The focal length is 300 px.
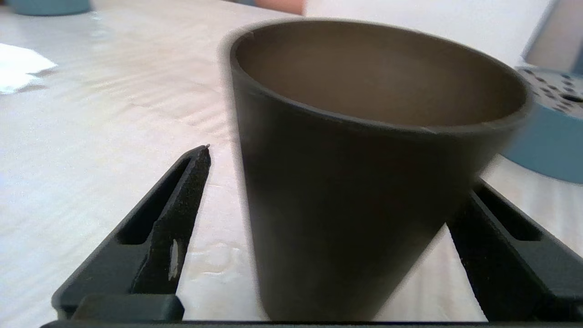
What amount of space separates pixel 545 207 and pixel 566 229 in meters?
0.021

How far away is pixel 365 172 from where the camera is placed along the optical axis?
6.4 centimetres

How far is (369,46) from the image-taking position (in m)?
0.117

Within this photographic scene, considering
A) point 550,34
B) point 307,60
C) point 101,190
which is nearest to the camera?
point 307,60

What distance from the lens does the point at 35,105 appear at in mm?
298

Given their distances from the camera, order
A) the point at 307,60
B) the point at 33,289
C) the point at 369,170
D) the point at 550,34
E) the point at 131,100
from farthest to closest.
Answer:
the point at 550,34 → the point at 131,100 → the point at 33,289 → the point at 307,60 → the point at 369,170

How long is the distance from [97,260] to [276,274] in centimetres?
5.9

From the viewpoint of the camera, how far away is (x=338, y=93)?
0.404ft

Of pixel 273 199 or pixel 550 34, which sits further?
pixel 550 34

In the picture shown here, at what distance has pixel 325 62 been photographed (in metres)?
0.118

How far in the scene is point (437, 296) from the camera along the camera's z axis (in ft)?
0.517

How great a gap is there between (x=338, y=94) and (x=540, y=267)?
86mm

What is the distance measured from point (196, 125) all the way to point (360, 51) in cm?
20.5

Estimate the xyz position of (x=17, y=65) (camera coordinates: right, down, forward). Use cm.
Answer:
(-29.4, -10.9, 31.7)

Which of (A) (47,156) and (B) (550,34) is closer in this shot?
(A) (47,156)

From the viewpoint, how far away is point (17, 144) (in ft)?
0.809

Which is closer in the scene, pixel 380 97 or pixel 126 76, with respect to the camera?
pixel 380 97

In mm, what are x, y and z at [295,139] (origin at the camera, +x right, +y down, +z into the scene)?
(1, -6, 65)

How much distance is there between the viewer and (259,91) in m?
0.064

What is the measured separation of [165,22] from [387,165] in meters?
0.642

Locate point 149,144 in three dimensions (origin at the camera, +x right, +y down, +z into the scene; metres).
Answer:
(-0.124, -0.020, 0.257)

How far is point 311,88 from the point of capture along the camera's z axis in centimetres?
11.9

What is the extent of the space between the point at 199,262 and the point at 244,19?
1.901 feet
